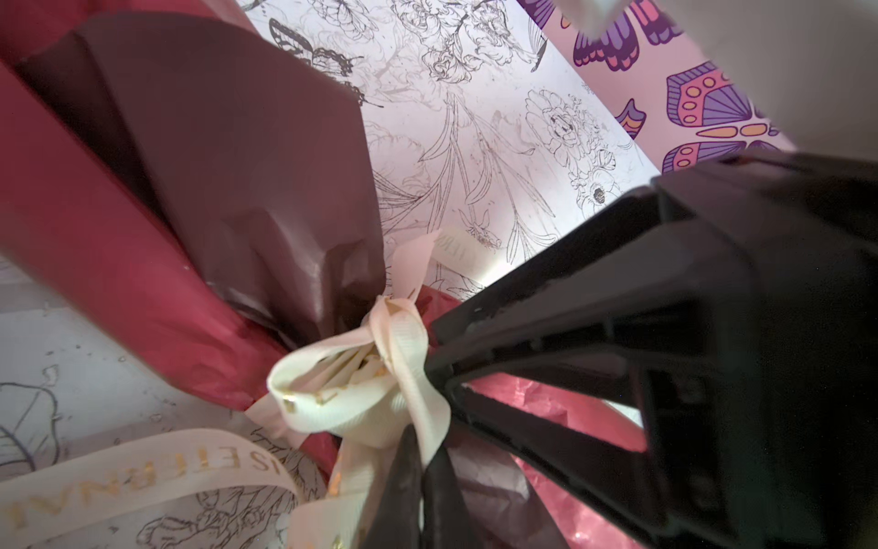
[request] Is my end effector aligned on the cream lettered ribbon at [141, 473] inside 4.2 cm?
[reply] no
